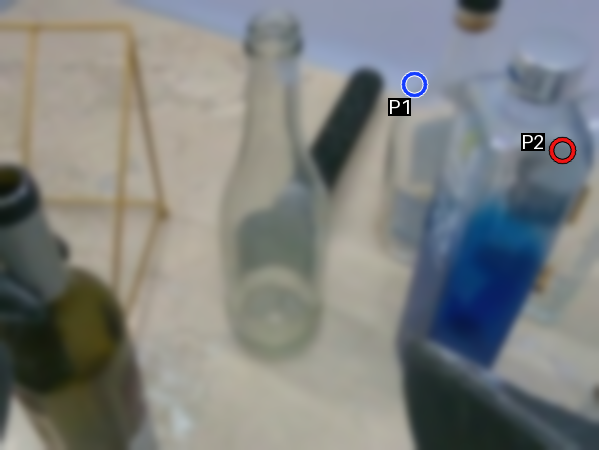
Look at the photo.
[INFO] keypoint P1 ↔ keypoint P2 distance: 0.475 meters
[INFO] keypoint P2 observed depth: 0.362 meters
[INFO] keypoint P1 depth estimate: 0.820 meters
